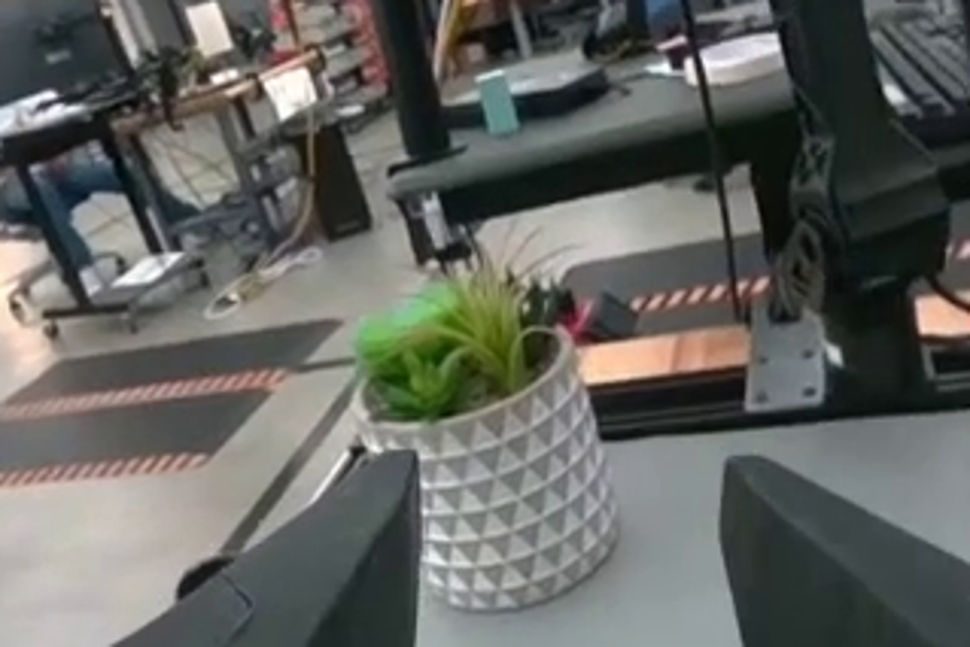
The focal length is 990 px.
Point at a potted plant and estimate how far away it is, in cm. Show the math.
Pixel: (472, 399)
Edges: (444, 284), (523, 606)
Span in pixels = √((523 - 444)² + (606 - 284)²) = 332 px
Actual span ≈ 18.0 cm
Depth = focal length · actual span / span in pixels = 990 · 18.0 / 332 = 53.7 cm
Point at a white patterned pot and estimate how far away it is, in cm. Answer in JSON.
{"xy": [521, 514], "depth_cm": 51.7}
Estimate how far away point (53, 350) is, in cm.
399.7
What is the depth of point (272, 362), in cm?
322.8
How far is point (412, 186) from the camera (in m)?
0.948
